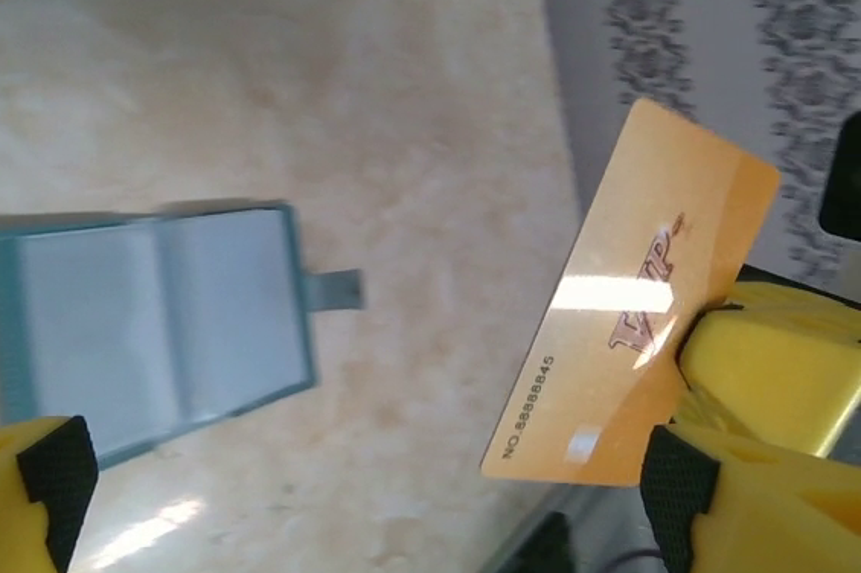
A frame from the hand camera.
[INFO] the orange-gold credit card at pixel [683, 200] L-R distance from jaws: Right by 6.7 centimeters.
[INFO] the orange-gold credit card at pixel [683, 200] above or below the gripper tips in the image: Above.
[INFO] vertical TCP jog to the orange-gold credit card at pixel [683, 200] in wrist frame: Up by 2.2 centimeters.
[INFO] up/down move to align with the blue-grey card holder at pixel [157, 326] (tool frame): Down by 8.6 centimeters.
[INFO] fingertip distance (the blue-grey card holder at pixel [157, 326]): 20.2 centimeters.
